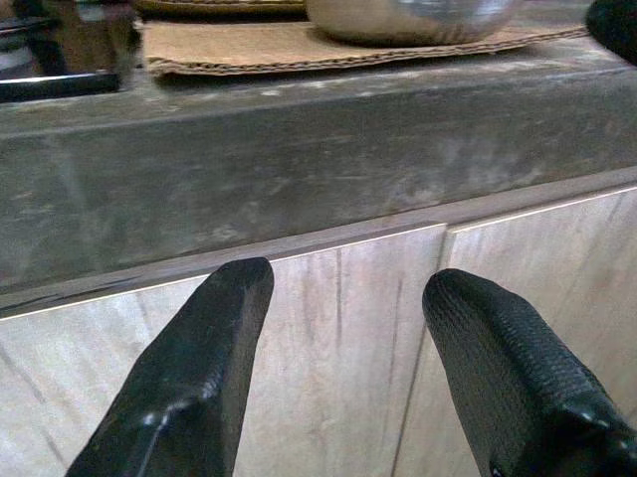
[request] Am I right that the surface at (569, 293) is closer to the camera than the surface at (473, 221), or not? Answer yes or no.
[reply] No.
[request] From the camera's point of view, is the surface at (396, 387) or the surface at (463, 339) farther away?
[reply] The surface at (396, 387).
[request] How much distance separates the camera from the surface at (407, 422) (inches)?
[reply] 16.0 inches.
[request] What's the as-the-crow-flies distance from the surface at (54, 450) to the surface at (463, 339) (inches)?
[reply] 12.2 inches.
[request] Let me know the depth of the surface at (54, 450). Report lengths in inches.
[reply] 10.9 inches.
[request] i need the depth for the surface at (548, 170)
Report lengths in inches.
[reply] 10.4 inches.
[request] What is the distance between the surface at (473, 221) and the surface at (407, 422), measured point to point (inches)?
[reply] 9.4 inches.
